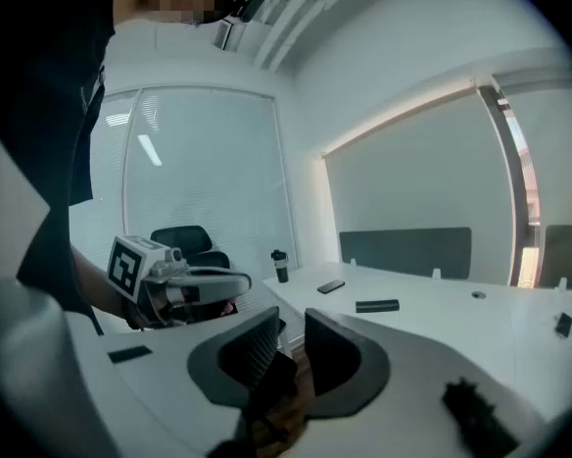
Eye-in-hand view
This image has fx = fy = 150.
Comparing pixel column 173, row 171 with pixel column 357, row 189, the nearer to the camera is pixel column 173, row 171.
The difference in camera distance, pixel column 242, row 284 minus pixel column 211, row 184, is -0.747 m.
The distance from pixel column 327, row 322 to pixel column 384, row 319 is 0.501 m.
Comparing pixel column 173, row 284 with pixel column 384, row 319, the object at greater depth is pixel column 384, row 319.
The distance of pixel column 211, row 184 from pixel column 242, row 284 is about 0.949 m.
